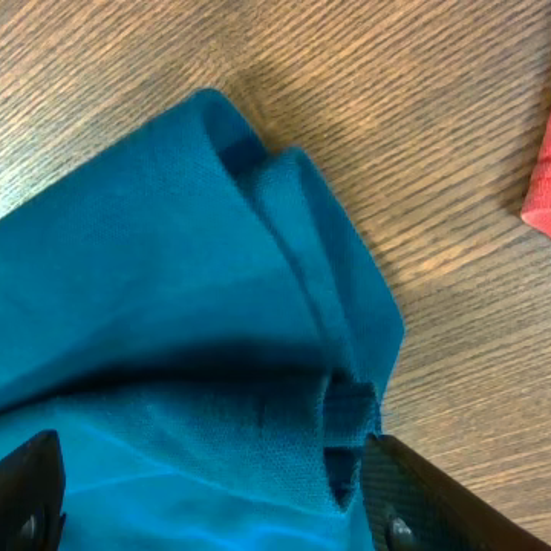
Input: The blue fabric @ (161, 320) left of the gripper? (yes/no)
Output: Yes.
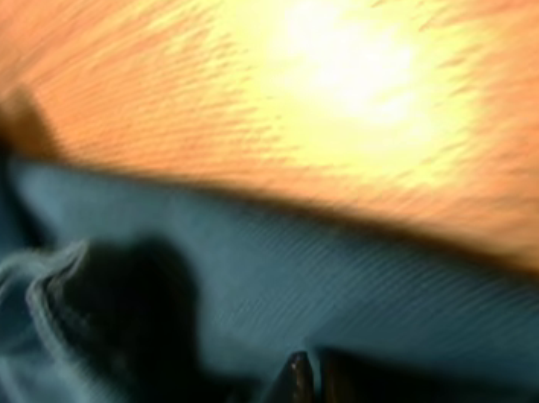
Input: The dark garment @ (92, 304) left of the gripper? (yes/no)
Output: Yes.
